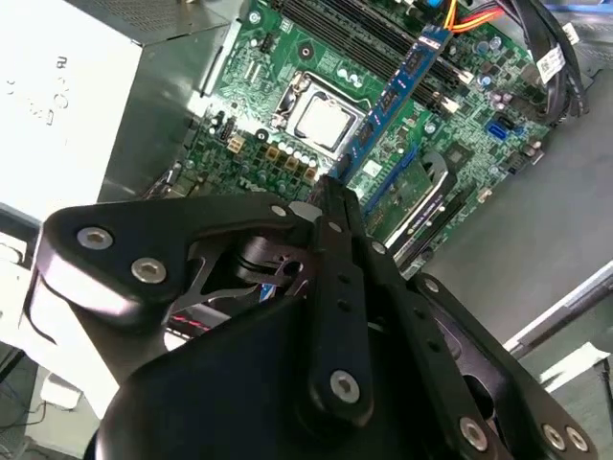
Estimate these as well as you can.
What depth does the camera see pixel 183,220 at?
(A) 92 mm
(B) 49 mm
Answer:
(A) 92 mm
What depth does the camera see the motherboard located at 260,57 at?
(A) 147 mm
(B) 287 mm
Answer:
(B) 287 mm
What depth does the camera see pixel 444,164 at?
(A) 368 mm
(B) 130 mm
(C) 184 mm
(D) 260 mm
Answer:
(D) 260 mm
